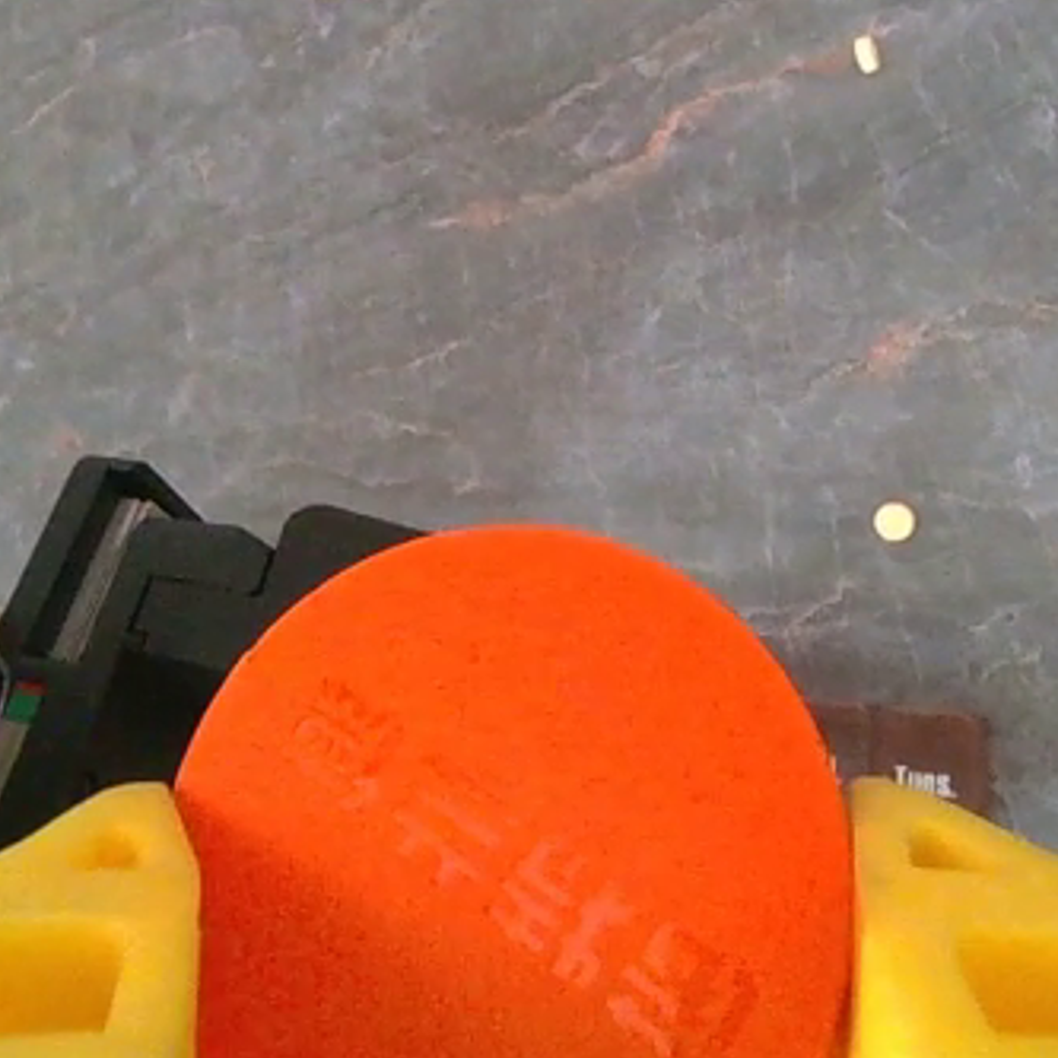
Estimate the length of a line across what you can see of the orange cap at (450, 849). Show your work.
Physical size ≈ 4.1 cm
Edges: (198, 849), (846, 849)
Size in the image = 846 - 198 = 648 px
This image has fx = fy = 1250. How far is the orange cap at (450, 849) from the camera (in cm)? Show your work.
Distance from the camera = focal length × physical size / size in the image = 1250 × 4.1 / 648 = 7.9 cm
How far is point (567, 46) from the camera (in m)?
0.459
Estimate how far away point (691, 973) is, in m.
0.075
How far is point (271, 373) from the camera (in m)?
0.511
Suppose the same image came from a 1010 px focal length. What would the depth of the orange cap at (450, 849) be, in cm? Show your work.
Distance from the camera = focal length × physical size / size in the image = 1010 × 4.1 / 648 = 6.4 cm
